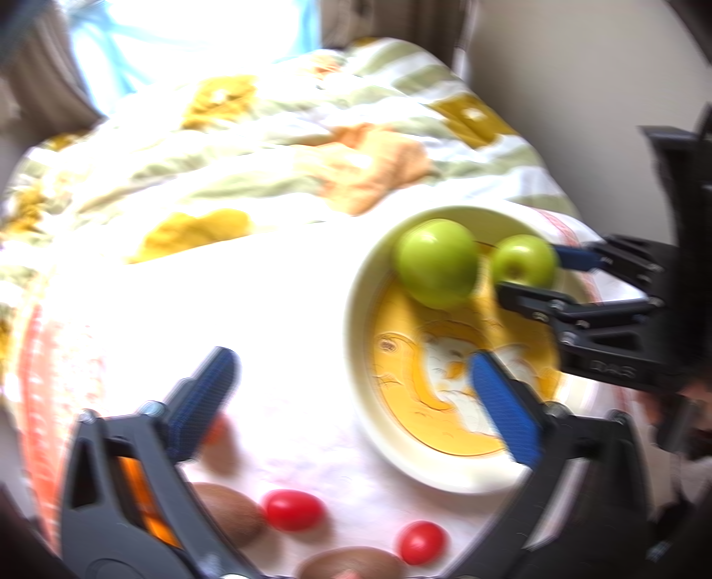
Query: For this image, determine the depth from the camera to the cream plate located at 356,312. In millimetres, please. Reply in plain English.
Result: Somewhere near 159 mm.
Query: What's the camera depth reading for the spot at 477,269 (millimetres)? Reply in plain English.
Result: Depth: 157 mm.
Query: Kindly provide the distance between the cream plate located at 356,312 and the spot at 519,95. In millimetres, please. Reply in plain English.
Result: ~1004 mm
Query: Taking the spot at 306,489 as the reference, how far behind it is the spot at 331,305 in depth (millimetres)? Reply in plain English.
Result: The spot at 331,305 is 59 mm farther back.
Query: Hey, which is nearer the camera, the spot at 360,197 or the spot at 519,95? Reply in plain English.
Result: That's the spot at 360,197.
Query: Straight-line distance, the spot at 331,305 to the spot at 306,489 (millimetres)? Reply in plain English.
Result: They're about 127 mm apart.
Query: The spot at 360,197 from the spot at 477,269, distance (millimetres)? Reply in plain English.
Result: Somewhere around 342 mm.
